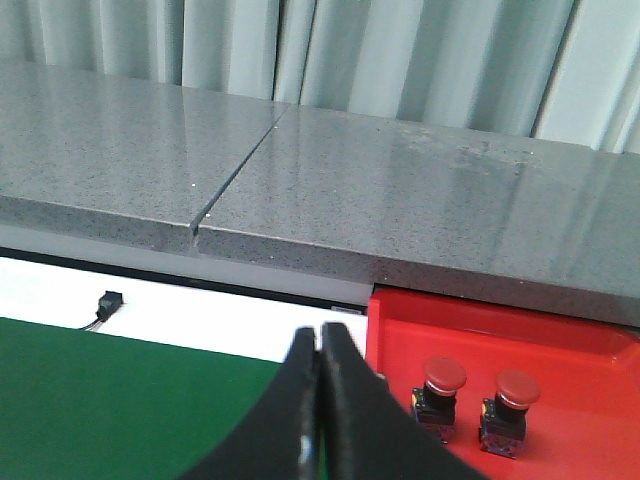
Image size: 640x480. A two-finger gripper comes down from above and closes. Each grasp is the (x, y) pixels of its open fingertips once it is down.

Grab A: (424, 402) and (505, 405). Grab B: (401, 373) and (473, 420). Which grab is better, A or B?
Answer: B

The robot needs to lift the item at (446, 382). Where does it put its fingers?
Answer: [[406, 380], [470, 407]]

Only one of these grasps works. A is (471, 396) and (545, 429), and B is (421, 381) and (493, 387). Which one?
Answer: A

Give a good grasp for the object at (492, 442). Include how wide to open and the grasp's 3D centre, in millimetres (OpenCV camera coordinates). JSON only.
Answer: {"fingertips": [[476, 401], [541, 412]], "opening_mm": 59, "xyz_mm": [176, 163, 454]}

